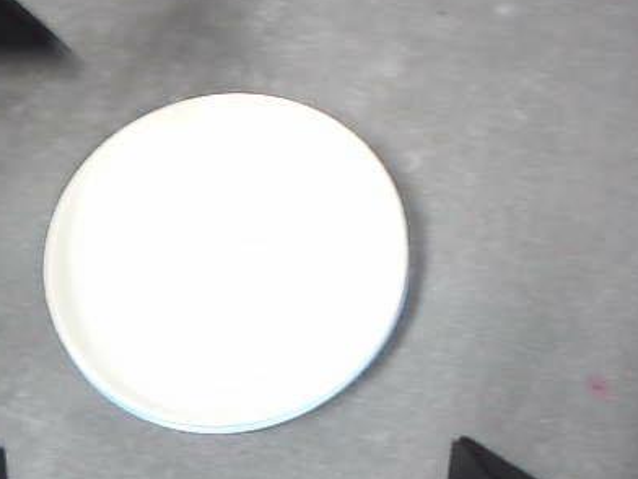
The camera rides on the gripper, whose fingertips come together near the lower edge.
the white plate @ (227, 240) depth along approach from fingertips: 32 cm
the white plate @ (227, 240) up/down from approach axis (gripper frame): down 6 cm
